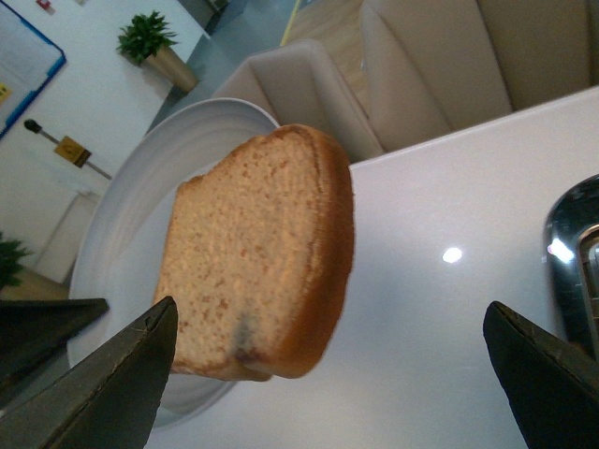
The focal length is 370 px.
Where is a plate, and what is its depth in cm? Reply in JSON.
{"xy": [117, 267], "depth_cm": 27.3}
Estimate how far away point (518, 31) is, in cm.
62.1
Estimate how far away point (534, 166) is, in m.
0.46
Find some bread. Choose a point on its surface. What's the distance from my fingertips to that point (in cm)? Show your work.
Where the fingertips would meet: pixel (328, 312), depth ≈ 10.0 cm
Bread: pixel (256, 267), depth ≈ 14.0 cm
Ahead = object depth - fingertip depth = 14.0 - 10.0 = 4.0 cm
Right of the fingertips ≈ -2.4 cm
Down from the fingertips ≈ -0.8 cm
Total distance = √(ahead² + right² + down²) = √(4.0² + (-2.4)² + (-0.8)²) = 4.7 cm
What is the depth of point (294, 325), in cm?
11.6
